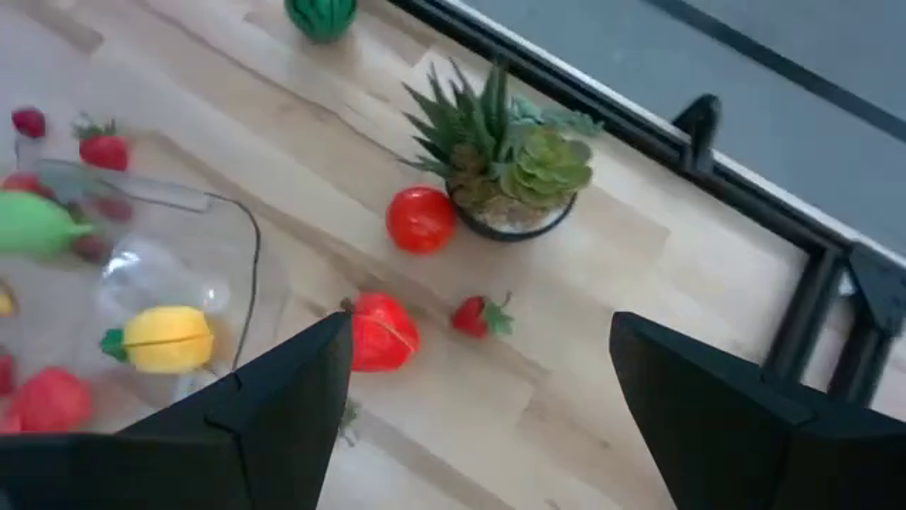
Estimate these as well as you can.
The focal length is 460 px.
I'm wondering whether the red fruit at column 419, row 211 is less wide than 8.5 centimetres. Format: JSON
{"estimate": true}
